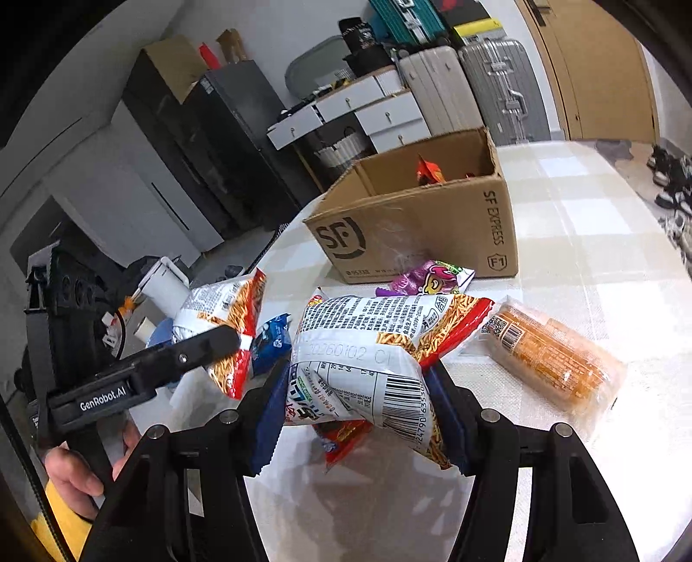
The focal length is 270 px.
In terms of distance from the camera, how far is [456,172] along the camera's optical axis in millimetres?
336

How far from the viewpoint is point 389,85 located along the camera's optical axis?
1.171 meters

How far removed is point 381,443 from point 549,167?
19.55 inches

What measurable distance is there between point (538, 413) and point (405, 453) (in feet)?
0.347

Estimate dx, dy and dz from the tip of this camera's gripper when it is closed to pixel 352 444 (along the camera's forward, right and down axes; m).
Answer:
(0.065, -0.006, 0.081)

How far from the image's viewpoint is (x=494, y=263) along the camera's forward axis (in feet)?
0.778

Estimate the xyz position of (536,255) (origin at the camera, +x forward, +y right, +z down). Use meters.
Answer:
(0.243, 0.195, -0.049)

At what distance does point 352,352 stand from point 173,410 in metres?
0.452

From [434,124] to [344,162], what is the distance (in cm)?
70.6

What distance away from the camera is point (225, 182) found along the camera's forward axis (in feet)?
7.122

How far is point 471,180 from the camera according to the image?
185mm

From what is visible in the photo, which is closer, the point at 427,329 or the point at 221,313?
the point at 427,329

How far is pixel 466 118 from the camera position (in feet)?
3.906

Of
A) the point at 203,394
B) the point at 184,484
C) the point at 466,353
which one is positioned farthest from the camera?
the point at 203,394

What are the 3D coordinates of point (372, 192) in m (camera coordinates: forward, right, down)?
(0.403, 0.021, -0.174)

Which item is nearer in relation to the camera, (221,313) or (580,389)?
(580,389)

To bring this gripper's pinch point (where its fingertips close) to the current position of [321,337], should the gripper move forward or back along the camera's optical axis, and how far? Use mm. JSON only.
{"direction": "back", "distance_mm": 22}

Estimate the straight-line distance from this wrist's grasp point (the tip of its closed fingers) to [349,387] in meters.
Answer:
0.035

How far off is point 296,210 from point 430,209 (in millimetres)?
2135

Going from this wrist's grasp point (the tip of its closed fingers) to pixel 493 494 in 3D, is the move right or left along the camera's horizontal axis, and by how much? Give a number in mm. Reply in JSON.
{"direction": "right", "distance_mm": 30}

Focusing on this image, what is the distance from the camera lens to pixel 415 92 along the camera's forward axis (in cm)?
116.8

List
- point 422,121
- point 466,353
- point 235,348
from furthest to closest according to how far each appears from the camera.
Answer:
point 422,121 → point 466,353 → point 235,348

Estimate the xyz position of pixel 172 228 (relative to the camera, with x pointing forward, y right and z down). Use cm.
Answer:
(279.1, -245.8, -95.6)

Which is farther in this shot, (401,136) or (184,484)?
(401,136)

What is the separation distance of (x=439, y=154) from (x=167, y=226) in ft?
11.907

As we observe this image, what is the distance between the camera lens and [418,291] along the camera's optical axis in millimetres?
252

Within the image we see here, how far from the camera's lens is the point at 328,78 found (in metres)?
1.480
